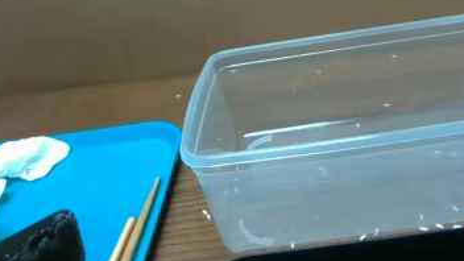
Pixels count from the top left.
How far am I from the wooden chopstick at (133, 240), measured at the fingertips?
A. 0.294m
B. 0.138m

A

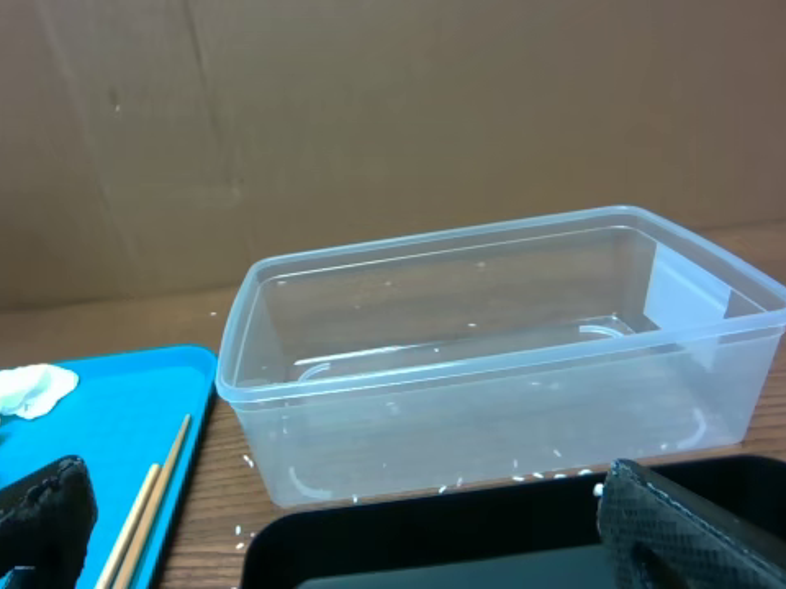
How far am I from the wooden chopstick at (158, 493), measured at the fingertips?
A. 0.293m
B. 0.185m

A

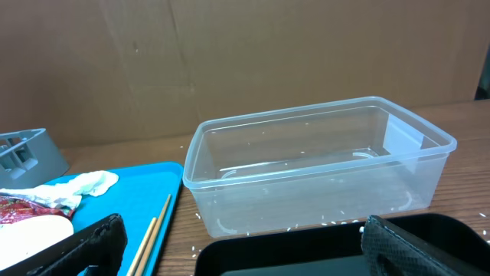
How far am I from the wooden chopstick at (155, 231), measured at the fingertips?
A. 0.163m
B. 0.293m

B

